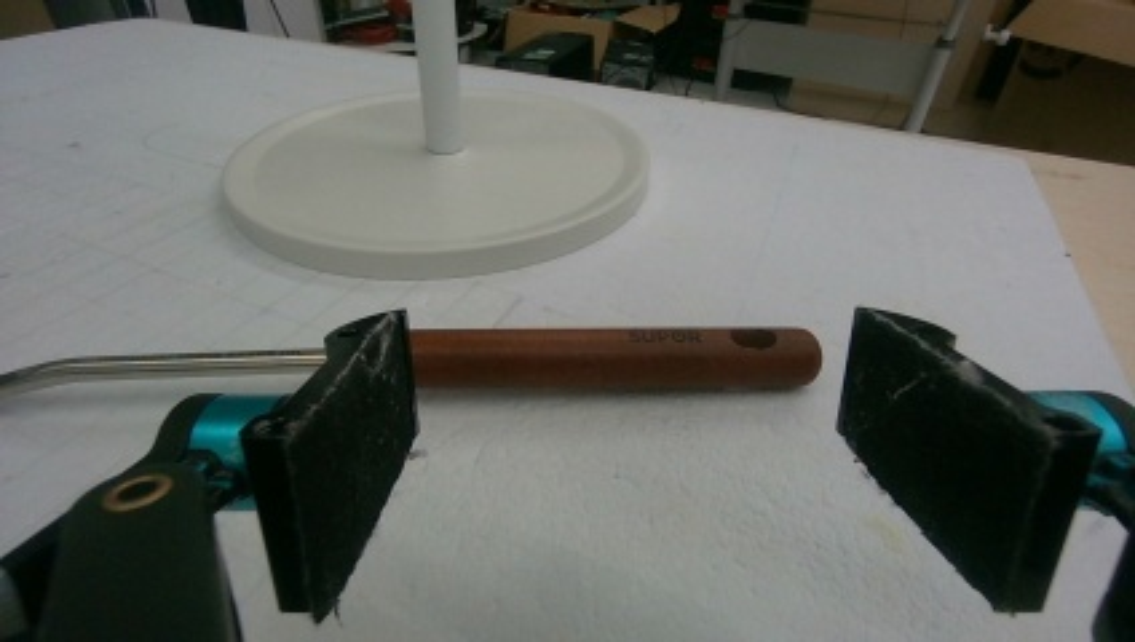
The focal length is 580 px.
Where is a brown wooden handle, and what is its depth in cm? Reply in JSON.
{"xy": [651, 357], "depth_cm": 16.5}
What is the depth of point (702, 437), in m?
0.16
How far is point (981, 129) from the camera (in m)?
1.97
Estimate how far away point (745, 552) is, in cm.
13.5
